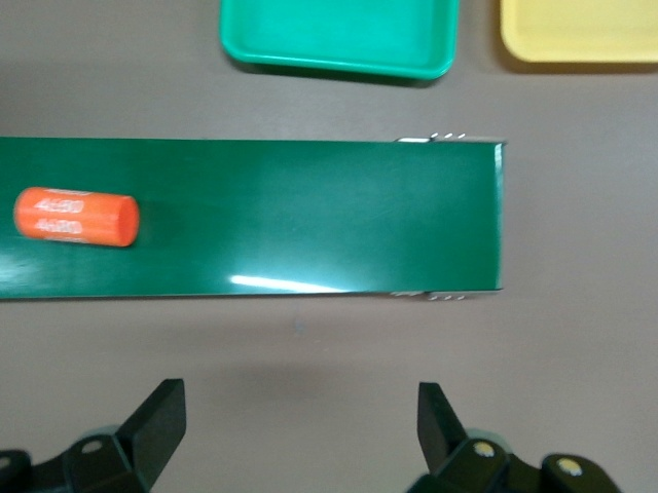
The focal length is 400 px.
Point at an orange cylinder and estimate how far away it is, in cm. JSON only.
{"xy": [74, 216], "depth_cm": 32.2}
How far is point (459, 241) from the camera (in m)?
0.402
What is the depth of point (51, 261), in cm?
36.7
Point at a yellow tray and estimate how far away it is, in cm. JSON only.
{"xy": [615, 31], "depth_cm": 46.5}
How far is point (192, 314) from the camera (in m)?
0.454
